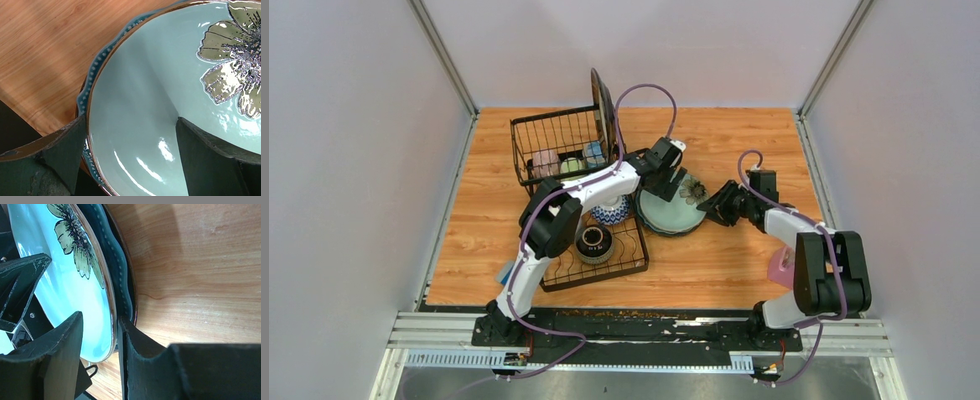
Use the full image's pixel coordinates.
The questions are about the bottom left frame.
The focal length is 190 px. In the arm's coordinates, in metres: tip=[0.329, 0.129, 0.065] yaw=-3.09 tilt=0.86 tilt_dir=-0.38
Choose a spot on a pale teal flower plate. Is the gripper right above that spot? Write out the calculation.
Pale teal flower plate: at (68, 276)
Spot straight below the gripper: (140, 292)
Offset right in the picture ≈ -0.084 m
Offset up in the picture ≈ -0.006 m (measured in the arm's xy plane; from this camera angle, the point appears above the landing spot)
Picture right, in the arm's axes = (cos(yaw), sin(yaw)) = (cos(-3.09), sin(-3.09)) = (-0.999, -0.052)
Picture up, in the arm's axes = (-sin(yaw), cos(yaw)) = (0.052, -0.999)
Move = offset right × picture right + offset up × picture up = -0.084 × (-0.999, -0.052) + (-0.006) × (0.052, -0.999) = (0.084, 0.010) m
Goal = tip + move = (0.329, 0.129) + (0.084, 0.010) = (0.413, 0.139) m
Distance to move = √(0.084² + 0.010²) = 0.085 m
Lined up (within 0.02 m)? 0.085 ≥ 0.02, so no
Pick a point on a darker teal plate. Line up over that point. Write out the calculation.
Darker teal plate: at (116, 263)
Spot straight below the gripper: (140, 292)
Offset right in the picture ≈ 0.002 m
Offset up in the picture ≈ 0.039 m
Picture right, in the arm's axes = (cos(yaw), sin(yaw)) = (cos(-3.09), sin(-3.09)) = (-0.999, -0.052)
Picture up, in the arm's axes = (-sin(yaw), cos(yaw)) = (0.052, -0.999)
Move = offset right × picture right + offset up × picture up = 0.002 × (-0.999, -0.052) + 0.039 × (0.052, -0.999) = (0.000, -0.039) m
Goal = tip + move = (0.329, 0.129) + (0.000, -0.039) = (0.329, 0.090) m
Distance to move = √(0.000² + (-0.039)²) = 0.039 m
Lined up already (within 0.02 m)? 0.039 ≥ 0.02, so no
